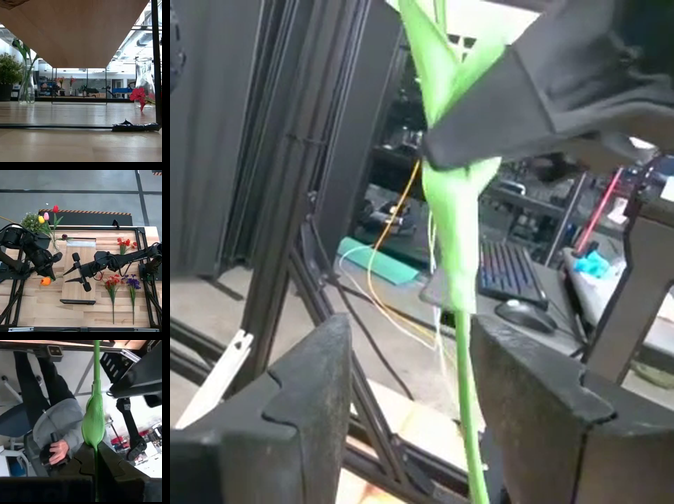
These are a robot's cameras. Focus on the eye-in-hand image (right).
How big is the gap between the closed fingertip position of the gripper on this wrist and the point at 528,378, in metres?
0.038

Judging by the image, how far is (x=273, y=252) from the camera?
1.611 feet

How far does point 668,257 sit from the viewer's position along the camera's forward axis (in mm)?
411

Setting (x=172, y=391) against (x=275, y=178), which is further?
(x=172, y=391)

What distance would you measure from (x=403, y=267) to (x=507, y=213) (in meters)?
0.880

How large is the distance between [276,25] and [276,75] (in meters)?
0.243

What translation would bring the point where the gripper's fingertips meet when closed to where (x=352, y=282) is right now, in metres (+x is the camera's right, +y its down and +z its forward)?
(-0.505, 0.198, 3.131)

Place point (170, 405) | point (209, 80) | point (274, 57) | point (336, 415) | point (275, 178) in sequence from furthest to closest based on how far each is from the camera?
point (274, 57), point (209, 80), point (170, 405), point (275, 178), point (336, 415)

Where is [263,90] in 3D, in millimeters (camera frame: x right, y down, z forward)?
(-849, -863, 2334)

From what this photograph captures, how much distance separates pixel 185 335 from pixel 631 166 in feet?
2.101

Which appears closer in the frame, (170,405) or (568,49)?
(568,49)

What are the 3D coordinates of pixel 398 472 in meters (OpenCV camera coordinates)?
(-0.027, 0.251, 0.514)

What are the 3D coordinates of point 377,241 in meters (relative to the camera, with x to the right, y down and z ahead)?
(-0.364, -0.085, 3.644)

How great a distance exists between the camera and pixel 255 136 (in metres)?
2.415

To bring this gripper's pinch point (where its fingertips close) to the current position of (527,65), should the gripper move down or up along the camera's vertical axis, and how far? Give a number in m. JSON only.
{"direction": "up", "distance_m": 0.070}

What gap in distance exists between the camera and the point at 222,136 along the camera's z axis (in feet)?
7.269

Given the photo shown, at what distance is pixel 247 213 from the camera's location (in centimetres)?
262.3

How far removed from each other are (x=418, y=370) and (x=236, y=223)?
1354mm

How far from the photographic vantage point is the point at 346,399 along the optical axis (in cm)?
9.3

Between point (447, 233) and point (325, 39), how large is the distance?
383mm

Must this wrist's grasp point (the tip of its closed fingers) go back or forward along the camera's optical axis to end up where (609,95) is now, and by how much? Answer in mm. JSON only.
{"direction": "forward", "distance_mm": 21}

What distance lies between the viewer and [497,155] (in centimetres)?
12.9

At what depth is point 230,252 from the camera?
2658mm

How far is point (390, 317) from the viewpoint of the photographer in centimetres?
292.7

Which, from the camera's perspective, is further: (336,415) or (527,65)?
(527,65)

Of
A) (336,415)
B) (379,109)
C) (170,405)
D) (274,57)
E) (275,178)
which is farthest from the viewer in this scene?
(379,109)

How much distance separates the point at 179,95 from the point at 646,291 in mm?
2172
